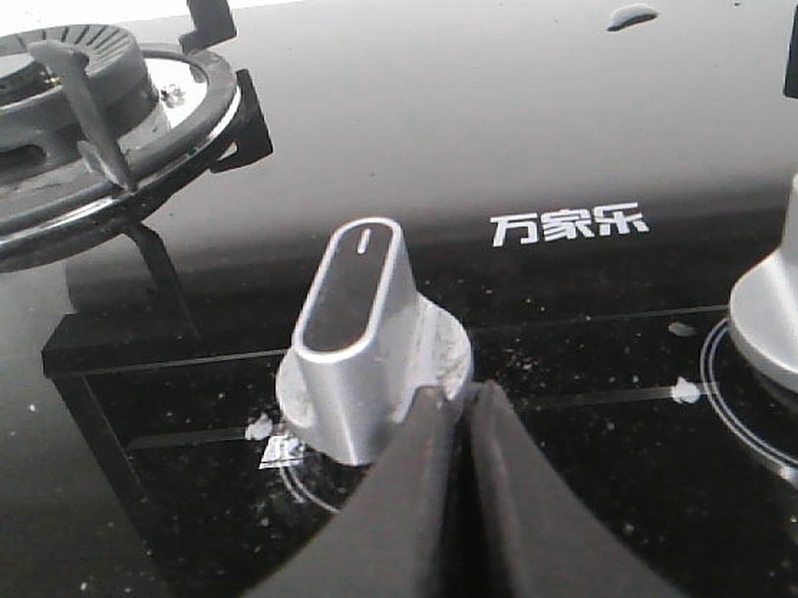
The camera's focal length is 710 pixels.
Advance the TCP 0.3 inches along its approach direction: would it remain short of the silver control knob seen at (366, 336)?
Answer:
Yes.
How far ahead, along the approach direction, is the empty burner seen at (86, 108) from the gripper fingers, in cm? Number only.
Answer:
15.3
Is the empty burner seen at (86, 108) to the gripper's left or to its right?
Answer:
left
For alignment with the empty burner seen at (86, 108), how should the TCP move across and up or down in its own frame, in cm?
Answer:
left: 12.7 and up: 2.6
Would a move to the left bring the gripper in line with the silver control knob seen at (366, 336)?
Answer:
Yes.
